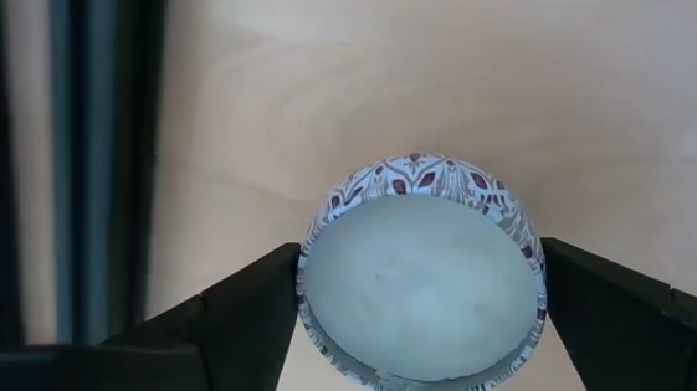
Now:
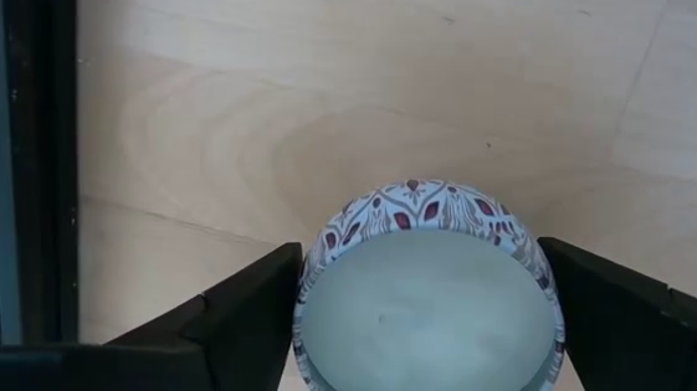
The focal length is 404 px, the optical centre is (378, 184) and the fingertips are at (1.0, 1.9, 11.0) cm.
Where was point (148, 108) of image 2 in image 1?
[227, 77]
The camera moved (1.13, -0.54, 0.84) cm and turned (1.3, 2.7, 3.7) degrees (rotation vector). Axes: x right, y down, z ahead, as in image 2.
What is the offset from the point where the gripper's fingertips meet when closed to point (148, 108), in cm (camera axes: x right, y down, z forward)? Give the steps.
In image 1: (227, 77)
Lens distortion: small
With the camera's turn undone = (227, 77) rotated by (-1.3, -2.7, -3.7) degrees = (199, 95)
Parallax in x = 199 − 148 = 51 px
Pixels from centre = 199 − 378 = -179 px
Depth = (focal length × move right − pixels from centre × move ahead) / parallax = (404 × 1.13 − (-179) × 0.84) / 51 = (456.52 − (-150.36)) / 51 = 606.88 / 51 = 11.9 cm
Right of the camera = (x − centre x) × depth / focal length = (148 − 378) × 11.9 / 404 = -6.8 cm
Down from the camera = (y − centre y) × depth / focal length = (108 − 184) × 11.9 / 404 = -2.2 cm
Offset = (right, down, depth) − fingertips = (-6.8, -2.2, 11.9) − (1.0, 1.9, 11.0) = (-7.8, -4.1, 0.9) cm
If I closed now, would that point be between the fingertips? no
